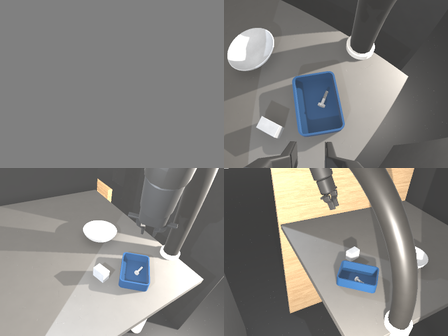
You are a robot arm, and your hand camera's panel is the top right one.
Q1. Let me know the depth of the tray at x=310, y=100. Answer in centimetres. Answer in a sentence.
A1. The tray at x=310, y=100 appears at a camera distance of 43.5 cm.

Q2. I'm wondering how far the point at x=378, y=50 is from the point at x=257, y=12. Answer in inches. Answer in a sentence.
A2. The point at x=257, y=12 and the point at x=378, y=50 are 25.7 in apart.

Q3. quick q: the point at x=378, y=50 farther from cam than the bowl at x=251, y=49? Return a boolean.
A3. true

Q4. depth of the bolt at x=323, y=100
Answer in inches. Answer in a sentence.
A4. The z-distance from the camera to the bolt at x=323, y=100 is 16.7 in.

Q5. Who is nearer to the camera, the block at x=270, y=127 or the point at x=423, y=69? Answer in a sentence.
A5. Of the block at x=270, y=127 and the point at x=423, y=69, the shallower in depth is the block at x=270, y=127.

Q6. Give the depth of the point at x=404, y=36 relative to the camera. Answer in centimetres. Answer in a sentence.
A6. Looking through the camera, the point at x=404, y=36 is about 69.6 cm away.

